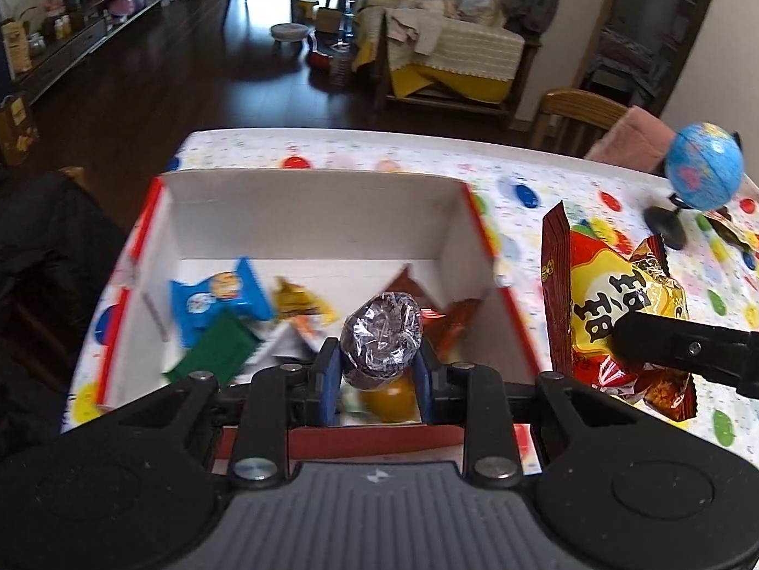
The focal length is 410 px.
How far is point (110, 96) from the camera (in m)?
1.956
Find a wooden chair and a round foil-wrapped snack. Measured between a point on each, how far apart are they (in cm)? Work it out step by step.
Wooden chair: pixel (578, 114), depth: about 89.5 cm
Round foil-wrapped snack: pixel (380, 337), depth: about 13.6 cm
Difference across the image: about 62.1 cm
Depth difference = 89.5 - 13.6 = 75.9 cm
Straight-line distance = sqrt(difference across the image^2 + depth difference^2) = sqrt(62.1^2 + 75.9^2) = 98.1 cm
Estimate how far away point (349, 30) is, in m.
2.587
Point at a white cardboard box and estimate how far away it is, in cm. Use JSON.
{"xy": [315, 214], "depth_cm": 37.5}
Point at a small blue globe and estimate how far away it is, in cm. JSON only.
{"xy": [701, 169], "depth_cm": 44.2}
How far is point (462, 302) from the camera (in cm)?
33.4
